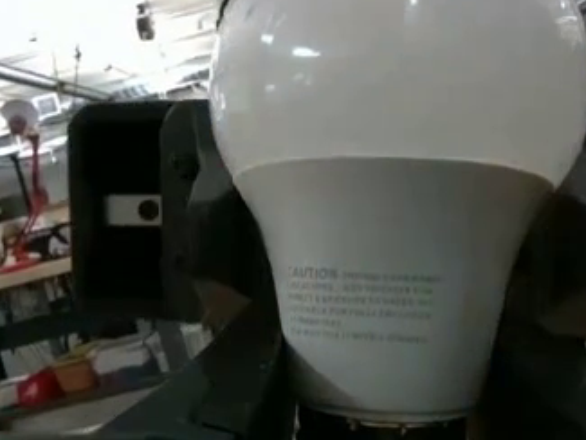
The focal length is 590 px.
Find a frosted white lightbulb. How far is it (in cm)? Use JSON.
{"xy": [399, 91], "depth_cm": 7.1}
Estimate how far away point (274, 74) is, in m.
0.076
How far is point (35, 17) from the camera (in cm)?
436.5
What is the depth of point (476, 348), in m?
0.079
